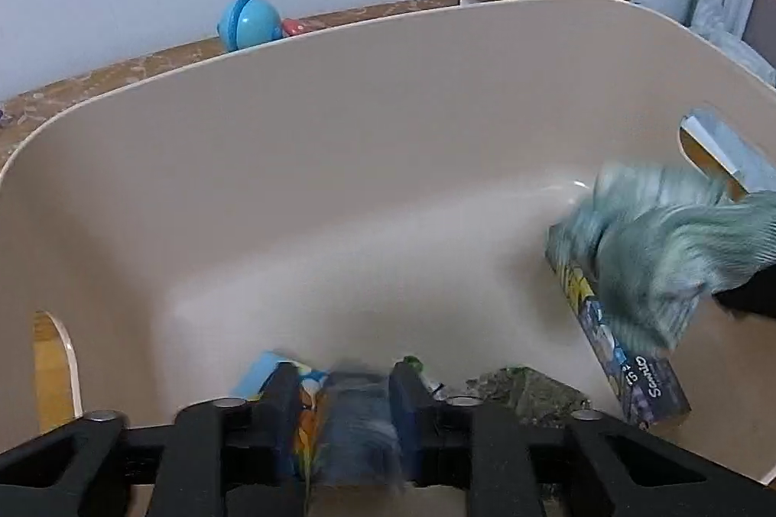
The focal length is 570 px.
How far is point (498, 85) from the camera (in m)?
0.26
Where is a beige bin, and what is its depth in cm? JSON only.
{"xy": [358, 192], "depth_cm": 27.5}
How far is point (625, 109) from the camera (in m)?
0.27
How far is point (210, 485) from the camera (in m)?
0.07
